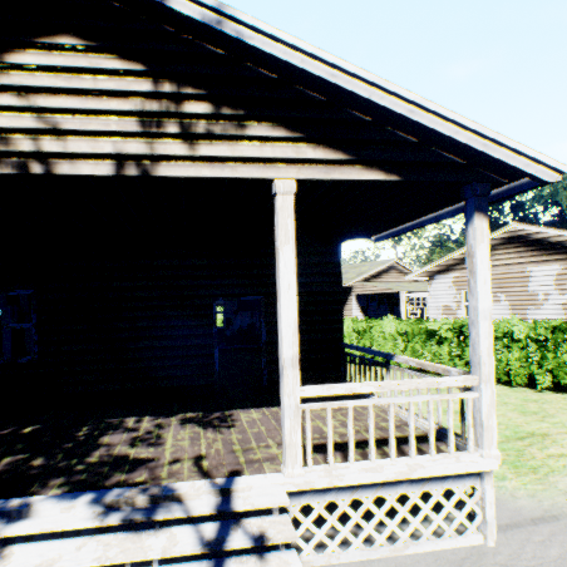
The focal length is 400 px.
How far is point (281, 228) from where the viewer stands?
15.3ft

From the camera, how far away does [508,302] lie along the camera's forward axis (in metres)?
21.7

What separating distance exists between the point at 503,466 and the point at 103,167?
8.15 m

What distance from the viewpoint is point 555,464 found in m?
7.54

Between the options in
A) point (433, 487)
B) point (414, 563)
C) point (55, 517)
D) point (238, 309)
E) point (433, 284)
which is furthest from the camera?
point (433, 284)

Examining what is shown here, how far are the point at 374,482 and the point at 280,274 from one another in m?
2.74

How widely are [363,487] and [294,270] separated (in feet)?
8.98

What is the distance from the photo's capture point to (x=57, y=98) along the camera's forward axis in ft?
13.7

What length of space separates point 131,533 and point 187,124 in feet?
14.3

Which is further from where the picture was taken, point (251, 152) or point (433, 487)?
point (433, 487)

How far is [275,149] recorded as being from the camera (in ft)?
15.4

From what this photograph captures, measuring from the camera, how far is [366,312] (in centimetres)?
3458

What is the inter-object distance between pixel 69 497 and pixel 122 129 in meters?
3.99

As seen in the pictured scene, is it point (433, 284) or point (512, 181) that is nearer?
point (512, 181)

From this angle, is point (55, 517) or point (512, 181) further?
point (512, 181)

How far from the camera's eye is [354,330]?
64.2 ft

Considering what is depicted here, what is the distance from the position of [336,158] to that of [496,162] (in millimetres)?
1786

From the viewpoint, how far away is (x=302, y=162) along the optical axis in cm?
477

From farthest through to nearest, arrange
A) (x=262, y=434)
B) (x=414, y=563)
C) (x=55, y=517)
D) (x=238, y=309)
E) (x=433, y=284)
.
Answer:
(x=433, y=284)
(x=238, y=309)
(x=262, y=434)
(x=414, y=563)
(x=55, y=517)

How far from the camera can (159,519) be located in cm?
401

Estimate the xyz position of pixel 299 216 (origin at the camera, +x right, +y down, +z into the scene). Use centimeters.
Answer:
(23, -110, 670)

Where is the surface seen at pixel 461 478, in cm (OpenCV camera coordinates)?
(220, 244, 511)

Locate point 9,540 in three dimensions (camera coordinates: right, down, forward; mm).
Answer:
(-2782, 2596, 3761)
